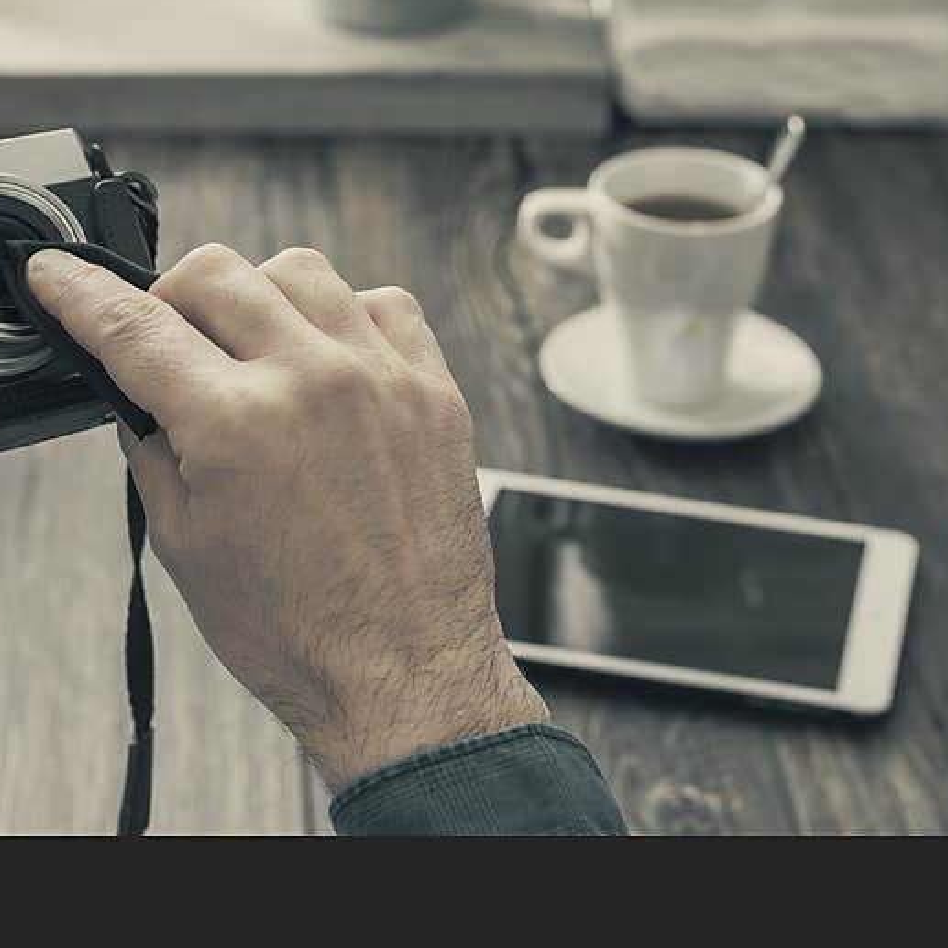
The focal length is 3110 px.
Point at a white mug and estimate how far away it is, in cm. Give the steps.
Pixel: (666, 259)
Edge pixels: (622, 154), (721, 391)
Apparent size = sqrt((721 - 622)^2 + (391 - 154)^2) = 257 px
Physical size: about 10.0 cm
Distance from the camera = focal length * physical size / apparent size = 3110 * 10.0 / 257 = 121.0 cm
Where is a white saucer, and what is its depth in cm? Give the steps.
Pixel: (732, 415)
Edge pixels: (538, 367), (816, 389)
Apparent size = sqrt((816 - 538)^2 + (389 - 367)^2) = 279 px
Physical size: about 11.2 cm
Distance from the camera = focal length * physical size / apparent size = 3110 * 11.2 / 279 = 124.8 cm
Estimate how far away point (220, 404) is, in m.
0.864
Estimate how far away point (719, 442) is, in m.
1.217
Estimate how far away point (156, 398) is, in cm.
87.6
